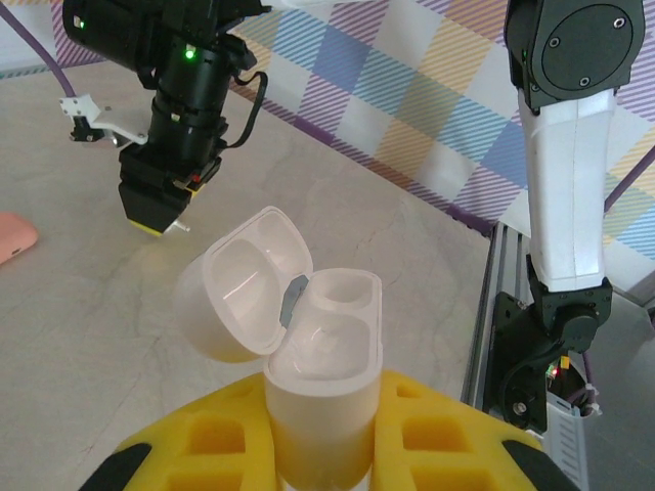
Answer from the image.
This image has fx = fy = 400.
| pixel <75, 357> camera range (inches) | 12.5 |
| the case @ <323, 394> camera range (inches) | 2.4 |
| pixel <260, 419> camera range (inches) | 2.7 |
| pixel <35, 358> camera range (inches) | 12.1 |
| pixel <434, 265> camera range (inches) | 22.7 |
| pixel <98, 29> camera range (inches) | 12.0 |
